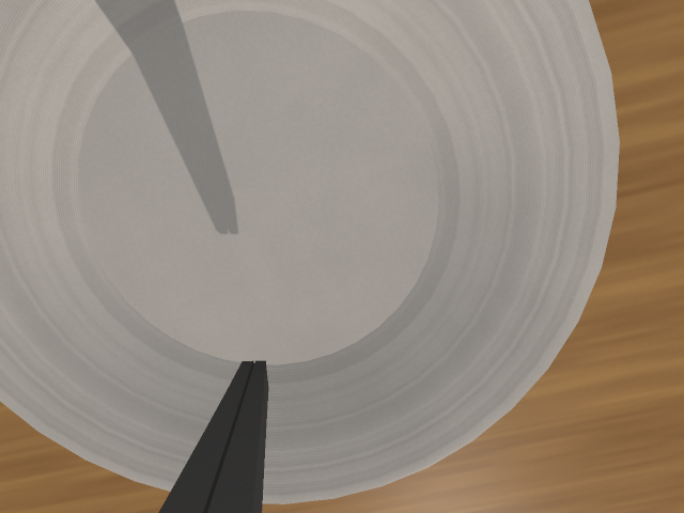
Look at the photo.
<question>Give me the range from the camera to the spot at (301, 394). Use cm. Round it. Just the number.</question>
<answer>13</answer>
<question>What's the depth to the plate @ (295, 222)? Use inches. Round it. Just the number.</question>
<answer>5</answer>
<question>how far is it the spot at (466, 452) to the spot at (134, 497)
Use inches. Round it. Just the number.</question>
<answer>4</answer>
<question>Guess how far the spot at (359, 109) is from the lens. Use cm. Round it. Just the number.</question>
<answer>11</answer>
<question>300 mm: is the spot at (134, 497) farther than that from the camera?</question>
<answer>No</answer>
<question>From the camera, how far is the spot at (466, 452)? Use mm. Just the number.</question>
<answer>148</answer>
